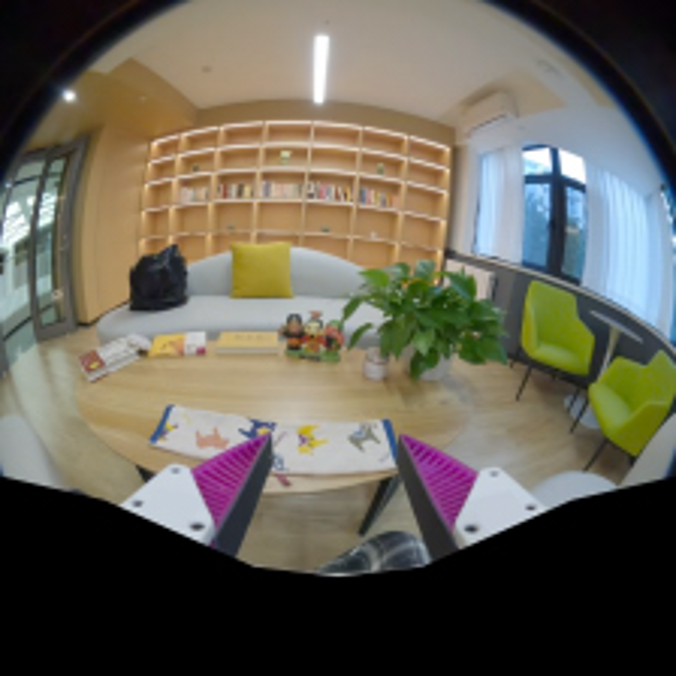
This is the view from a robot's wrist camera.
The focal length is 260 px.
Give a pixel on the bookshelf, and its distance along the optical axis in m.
(297, 188), 2.75 metres
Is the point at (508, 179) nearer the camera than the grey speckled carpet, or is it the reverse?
No grey speckled carpet in view.
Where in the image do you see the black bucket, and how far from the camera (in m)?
No black bucket visible.
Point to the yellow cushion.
(261, 273)
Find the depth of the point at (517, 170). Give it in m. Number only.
1.86
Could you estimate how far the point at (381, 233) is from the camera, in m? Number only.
3.12
